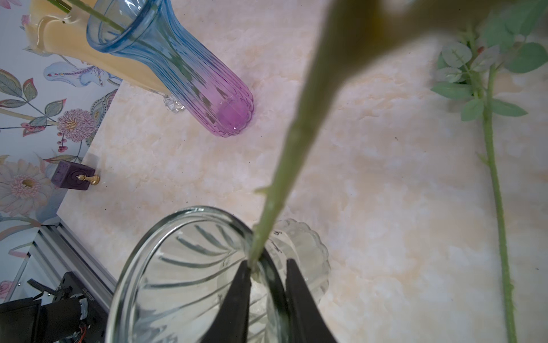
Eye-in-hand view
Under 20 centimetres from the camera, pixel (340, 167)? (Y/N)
N
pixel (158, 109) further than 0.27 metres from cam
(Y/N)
Y
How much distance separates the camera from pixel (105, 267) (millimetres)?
The camera is 414 millimetres from pixel (105, 267).
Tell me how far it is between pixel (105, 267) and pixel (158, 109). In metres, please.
Estimated: 0.350 metres.
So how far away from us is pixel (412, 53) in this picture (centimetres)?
Somewhere near 28.8 centimetres.
